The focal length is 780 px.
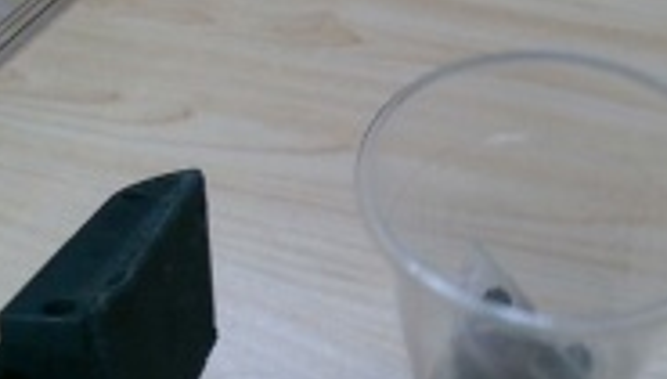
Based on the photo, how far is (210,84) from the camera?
32.0 cm

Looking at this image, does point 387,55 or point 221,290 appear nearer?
point 221,290

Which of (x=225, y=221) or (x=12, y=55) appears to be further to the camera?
(x=12, y=55)

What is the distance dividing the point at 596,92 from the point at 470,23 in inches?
7.10

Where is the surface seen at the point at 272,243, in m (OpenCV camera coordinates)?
(-0.020, 0.018, 0.260)

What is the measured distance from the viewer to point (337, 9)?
351mm

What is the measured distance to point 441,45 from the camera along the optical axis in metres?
0.327

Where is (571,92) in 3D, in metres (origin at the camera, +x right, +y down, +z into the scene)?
(0.052, -0.021, 0.166)

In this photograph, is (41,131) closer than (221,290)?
No

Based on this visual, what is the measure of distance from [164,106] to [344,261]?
10.8 centimetres

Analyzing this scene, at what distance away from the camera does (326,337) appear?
233 mm

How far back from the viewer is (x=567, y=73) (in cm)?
16.5

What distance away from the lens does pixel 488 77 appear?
16.7 centimetres

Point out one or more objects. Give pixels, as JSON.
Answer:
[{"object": "clear plastic cup", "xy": [539, 290]}]

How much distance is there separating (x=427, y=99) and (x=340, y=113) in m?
0.138

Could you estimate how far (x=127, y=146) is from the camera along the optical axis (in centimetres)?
29.8

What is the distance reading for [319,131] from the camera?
296 millimetres

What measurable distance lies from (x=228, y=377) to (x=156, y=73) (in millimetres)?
149
